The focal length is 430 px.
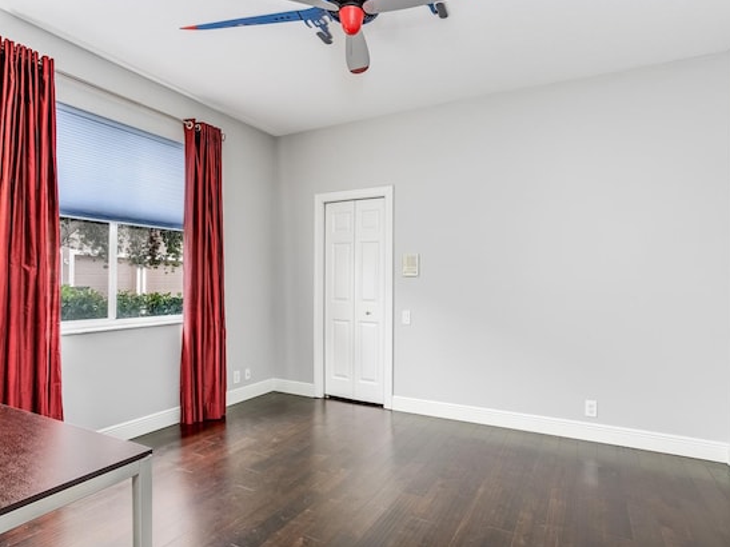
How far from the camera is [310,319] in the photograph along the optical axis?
4873 mm

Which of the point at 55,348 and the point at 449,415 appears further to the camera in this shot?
the point at 449,415

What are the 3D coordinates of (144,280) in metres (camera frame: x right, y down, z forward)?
(-1.92, 0.06, 3.77)

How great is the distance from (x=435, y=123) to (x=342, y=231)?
1490mm

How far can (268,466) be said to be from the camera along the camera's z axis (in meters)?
3.00

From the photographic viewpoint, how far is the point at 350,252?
184 inches

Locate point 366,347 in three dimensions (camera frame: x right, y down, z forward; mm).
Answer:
(17, 790, 4564)

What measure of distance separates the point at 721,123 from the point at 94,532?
15.5 feet

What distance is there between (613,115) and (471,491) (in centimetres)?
305

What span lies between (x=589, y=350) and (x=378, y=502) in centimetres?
212

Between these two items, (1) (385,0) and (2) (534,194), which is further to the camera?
(2) (534,194)

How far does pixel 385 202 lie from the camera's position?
14.5 feet

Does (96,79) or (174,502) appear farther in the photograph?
(96,79)

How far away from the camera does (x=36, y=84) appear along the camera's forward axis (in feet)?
9.27

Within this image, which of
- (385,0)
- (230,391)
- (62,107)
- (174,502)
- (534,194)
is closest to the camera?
(385,0)

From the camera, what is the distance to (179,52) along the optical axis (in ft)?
10.5

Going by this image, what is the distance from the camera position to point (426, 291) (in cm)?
417

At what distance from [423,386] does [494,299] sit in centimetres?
110

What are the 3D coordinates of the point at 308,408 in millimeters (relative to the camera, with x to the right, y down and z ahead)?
(-566, 1375, 4358)

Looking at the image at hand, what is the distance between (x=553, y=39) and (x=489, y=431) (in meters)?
3.10

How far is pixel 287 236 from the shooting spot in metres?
5.02

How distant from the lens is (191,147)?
391 cm

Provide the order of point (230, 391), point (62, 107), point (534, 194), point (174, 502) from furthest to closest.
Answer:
point (230, 391)
point (534, 194)
point (62, 107)
point (174, 502)
